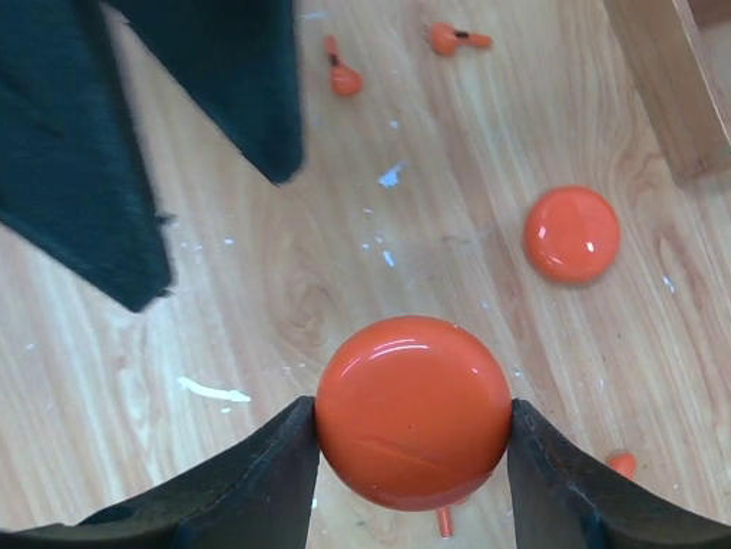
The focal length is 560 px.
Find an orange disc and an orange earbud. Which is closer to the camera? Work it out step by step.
Orange disc: at (412, 397), depth ≈ 13.0 cm
Orange earbud: at (346, 79), depth ≈ 27.7 cm
Comparison: 13.0 < 27.7
Closer to the camera: orange disc
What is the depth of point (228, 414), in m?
0.268
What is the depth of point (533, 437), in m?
0.115
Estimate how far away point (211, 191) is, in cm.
27.3
